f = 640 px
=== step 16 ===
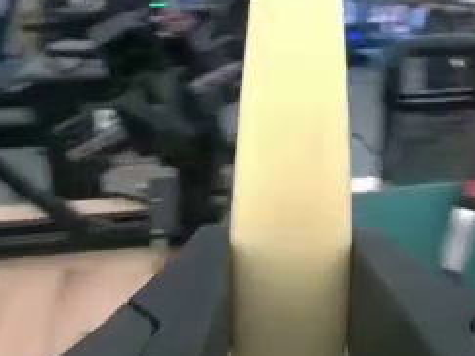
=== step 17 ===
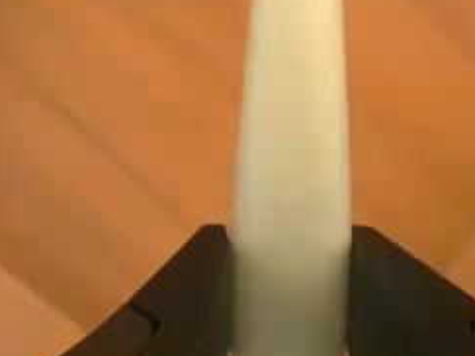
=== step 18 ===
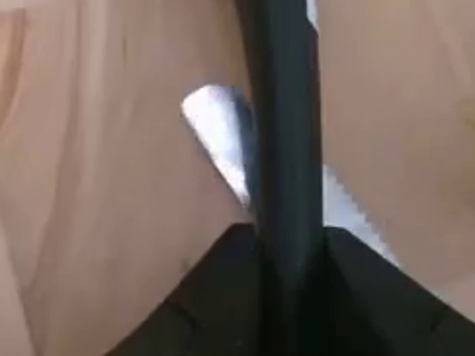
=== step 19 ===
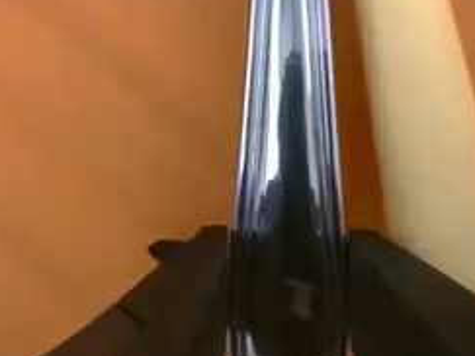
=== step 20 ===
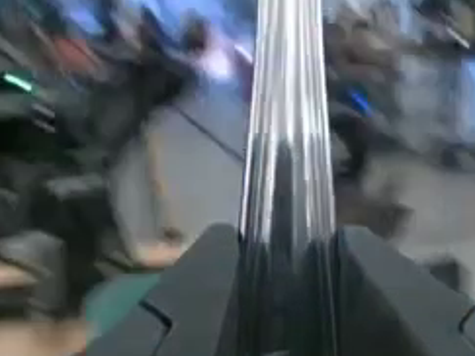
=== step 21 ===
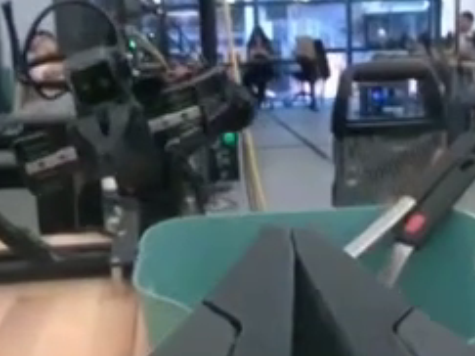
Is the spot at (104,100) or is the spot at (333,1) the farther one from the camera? spot at (333,1)
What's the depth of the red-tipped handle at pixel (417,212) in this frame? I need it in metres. 0.553
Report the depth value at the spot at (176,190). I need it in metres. 0.728
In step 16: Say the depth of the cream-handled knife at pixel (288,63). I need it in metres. 0.097
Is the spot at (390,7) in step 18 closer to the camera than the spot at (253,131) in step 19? No
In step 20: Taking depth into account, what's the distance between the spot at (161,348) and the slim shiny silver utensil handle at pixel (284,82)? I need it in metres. 0.044
